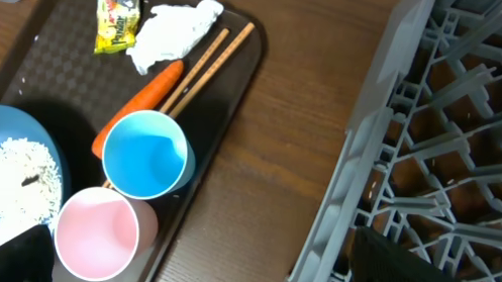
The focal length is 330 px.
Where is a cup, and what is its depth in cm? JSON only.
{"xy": [106, 222], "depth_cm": 29.4}
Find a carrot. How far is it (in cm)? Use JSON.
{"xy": [149, 96], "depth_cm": 35.8}
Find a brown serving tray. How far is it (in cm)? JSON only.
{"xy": [71, 85], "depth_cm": 40.4}
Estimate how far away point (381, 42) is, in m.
0.337
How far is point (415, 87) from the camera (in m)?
0.311
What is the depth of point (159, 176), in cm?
34.2
